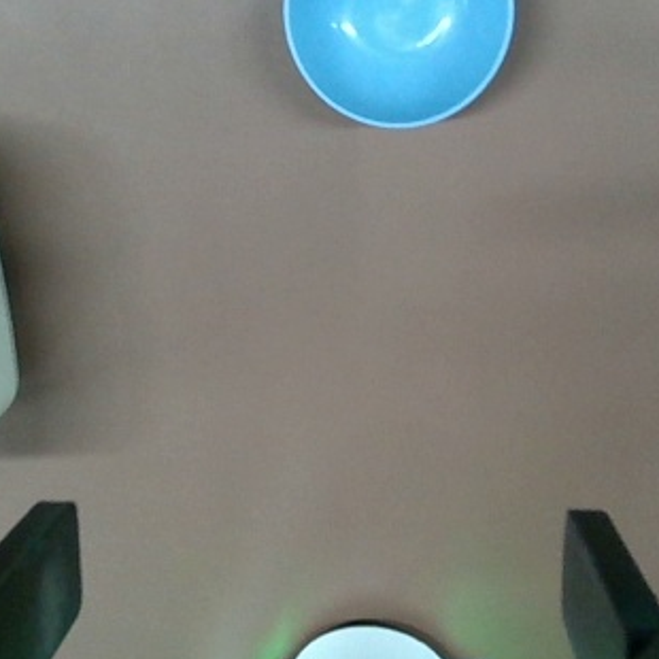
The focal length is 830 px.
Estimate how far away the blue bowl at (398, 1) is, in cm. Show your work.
Real size ~ 13.3 cm
Edges: (285, 8), (513, 8)
Apparent size = 513 - 285 = 228 px
Distance = focal length * real size / apparent size = 830 * 13.3 / 228 = 48.4 cm
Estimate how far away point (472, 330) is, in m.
0.60
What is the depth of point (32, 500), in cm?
68.5
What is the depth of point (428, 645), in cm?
70.4
